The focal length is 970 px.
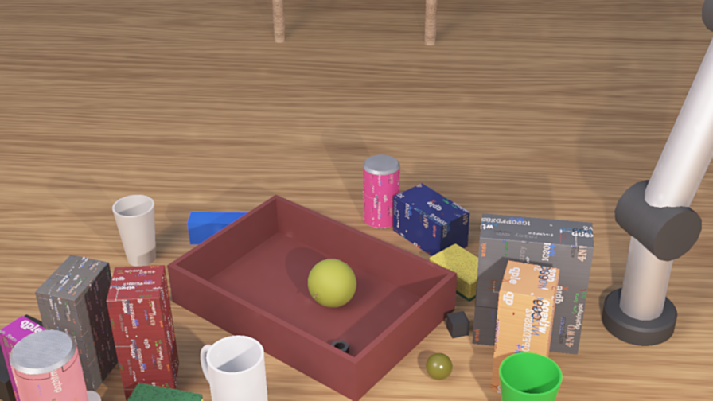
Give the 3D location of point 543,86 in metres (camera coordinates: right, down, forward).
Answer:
(0.429, -0.263, 2.230)

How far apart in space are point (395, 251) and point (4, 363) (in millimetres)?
617

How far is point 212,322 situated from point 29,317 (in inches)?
10.91

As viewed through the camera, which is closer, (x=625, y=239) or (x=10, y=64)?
(x=625, y=239)

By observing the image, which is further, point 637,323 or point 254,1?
point 254,1

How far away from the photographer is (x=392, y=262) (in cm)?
159.0

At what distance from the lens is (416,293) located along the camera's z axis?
5.210 feet

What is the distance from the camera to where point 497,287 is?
1.426m

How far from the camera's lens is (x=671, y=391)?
1.402 meters

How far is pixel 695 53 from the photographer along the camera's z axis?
7.775 feet

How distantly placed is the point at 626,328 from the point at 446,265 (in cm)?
30.3

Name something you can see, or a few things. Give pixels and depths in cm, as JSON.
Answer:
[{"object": "box", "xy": [430, 219], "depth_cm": 164.7}, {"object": "mug", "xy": [231, 361], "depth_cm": 136.1}, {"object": "can", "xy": [379, 190], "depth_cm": 170.5}]

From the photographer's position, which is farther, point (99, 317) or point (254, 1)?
point (254, 1)

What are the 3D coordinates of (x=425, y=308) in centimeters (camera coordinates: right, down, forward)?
(10.4, 16.4, 147.1)

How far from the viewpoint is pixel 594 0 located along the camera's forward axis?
2.667m

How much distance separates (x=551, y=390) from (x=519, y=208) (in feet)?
1.908

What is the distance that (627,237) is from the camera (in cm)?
172.5

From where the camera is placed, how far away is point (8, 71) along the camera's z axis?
232.7 cm
